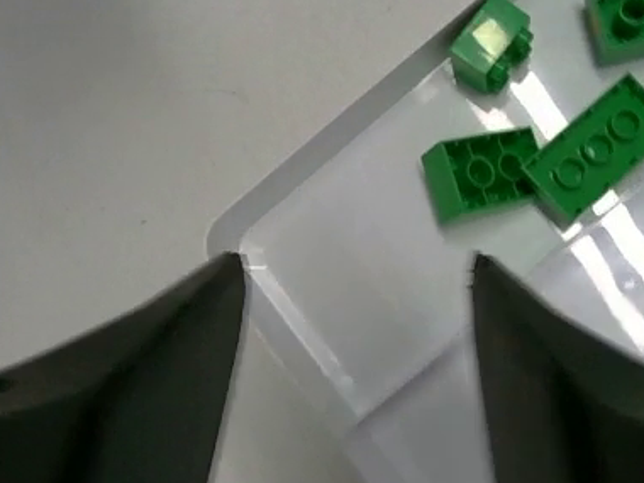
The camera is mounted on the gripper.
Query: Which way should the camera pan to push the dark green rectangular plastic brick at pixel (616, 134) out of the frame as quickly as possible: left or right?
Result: Left.
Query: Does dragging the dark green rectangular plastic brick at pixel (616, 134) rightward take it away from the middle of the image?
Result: Yes.
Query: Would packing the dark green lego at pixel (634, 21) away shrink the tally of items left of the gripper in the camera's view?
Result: No.
